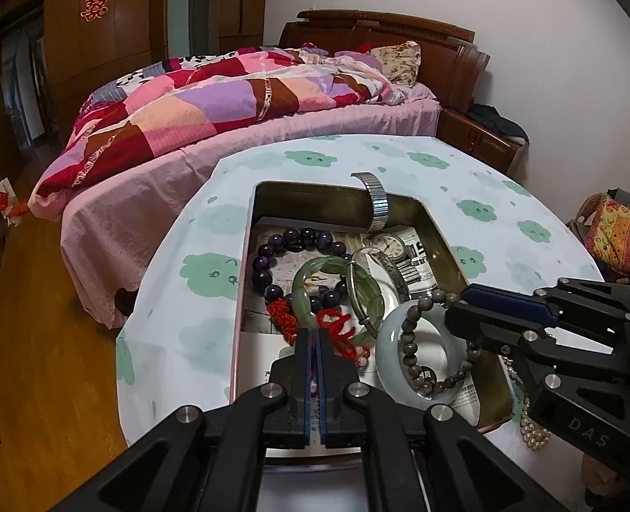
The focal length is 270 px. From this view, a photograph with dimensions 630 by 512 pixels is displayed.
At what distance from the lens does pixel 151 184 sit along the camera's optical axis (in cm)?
61.0

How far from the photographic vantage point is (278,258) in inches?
8.40

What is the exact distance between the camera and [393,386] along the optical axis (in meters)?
0.13

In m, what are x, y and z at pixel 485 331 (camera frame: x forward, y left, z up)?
(0.102, -0.078, -0.034)

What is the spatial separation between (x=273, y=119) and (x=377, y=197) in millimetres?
776

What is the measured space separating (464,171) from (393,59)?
5.024 feet

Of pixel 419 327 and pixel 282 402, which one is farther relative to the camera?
pixel 419 327

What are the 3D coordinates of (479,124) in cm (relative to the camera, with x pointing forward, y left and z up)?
(126.0, -98.1, 79.3)

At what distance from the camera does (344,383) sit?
83 mm

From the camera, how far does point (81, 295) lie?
1.905 ft

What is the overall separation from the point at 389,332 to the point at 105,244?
29.67 inches

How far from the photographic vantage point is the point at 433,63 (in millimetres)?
1312

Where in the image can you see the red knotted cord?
(337, 326)

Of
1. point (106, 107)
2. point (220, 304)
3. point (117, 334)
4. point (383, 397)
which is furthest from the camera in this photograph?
point (106, 107)

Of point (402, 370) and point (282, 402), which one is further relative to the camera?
point (402, 370)

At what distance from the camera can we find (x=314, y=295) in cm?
18.1

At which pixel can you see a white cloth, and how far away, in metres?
(201, 271), 0.195 metres

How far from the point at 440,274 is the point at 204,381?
186 millimetres

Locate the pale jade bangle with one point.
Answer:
(421,350)

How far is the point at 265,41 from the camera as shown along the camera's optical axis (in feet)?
8.54
